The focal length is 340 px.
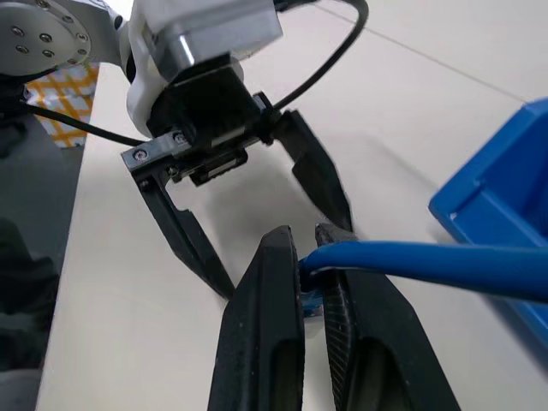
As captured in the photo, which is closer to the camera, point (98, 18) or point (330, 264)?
point (330, 264)

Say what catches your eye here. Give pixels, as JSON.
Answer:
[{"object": "blue cable", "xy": [428, 265]}]

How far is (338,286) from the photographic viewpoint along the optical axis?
0.069 m

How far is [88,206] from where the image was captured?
0.925 feet

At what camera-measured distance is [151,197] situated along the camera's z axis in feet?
0.515

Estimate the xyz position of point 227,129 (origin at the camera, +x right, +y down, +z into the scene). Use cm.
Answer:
(-2.0, -3.5, 15.5)

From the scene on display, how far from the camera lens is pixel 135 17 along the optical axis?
0.358 ft

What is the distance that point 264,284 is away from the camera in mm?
67

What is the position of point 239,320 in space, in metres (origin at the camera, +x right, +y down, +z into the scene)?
(-0.006, 0.022, 0.063)

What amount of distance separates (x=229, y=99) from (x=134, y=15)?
5.5cm

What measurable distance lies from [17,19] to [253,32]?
15.2 cm

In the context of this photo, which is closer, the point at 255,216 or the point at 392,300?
the point at 392,300

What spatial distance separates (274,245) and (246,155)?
114mm

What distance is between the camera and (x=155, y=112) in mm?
161

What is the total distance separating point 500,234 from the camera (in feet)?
0.493

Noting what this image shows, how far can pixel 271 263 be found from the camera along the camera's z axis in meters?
0.073

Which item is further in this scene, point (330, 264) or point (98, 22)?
point (98, 22)
